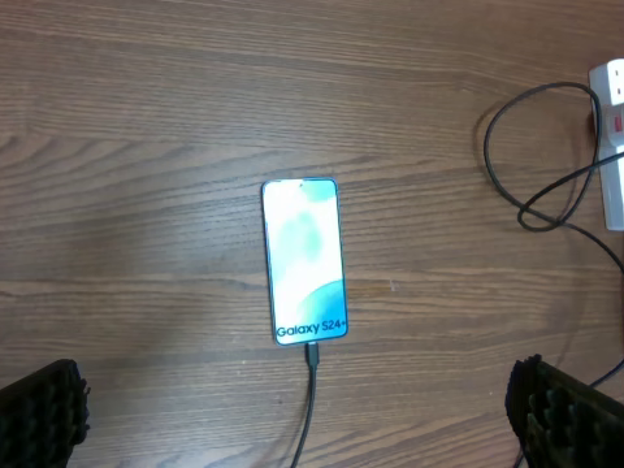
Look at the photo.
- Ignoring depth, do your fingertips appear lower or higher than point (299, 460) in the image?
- higher
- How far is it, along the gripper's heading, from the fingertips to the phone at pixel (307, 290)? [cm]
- 27.5 centimeters
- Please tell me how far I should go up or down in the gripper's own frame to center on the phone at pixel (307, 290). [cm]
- 15.7 centimeters down
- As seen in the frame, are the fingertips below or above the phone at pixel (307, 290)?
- below
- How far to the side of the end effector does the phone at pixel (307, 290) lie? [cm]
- 2.0 centimeters right
